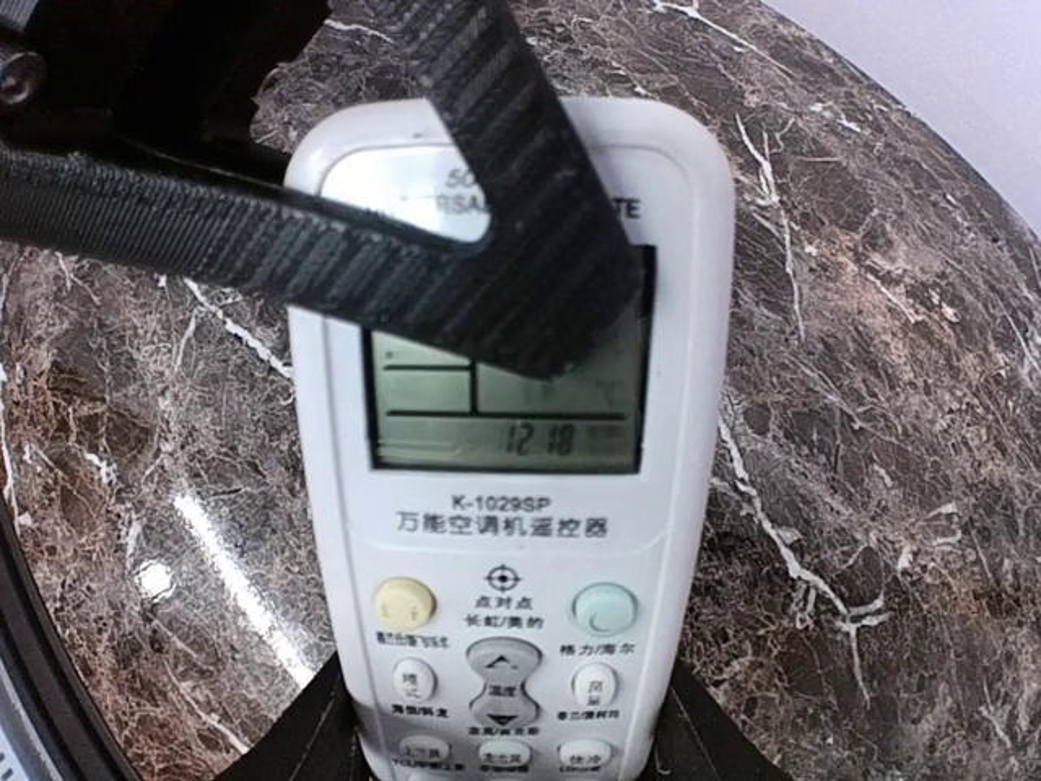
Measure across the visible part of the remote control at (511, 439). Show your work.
Actual size: about 4.8 cm
Edges: (301, 439), (714, 439)
Apparent size = 714 - 301 = 413 px
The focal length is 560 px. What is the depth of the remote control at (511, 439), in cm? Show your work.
Distance = focal length * actual size / apparent size = 560 * 4.8 / 413 = 6.5 cm
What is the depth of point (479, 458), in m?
0.06
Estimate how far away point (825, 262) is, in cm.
28.8
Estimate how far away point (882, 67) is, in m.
0.36
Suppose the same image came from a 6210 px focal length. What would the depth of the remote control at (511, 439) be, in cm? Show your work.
Distance = focal length * actual size / apparent size = 6210 * 4.8 / 413 = 72.2 cm
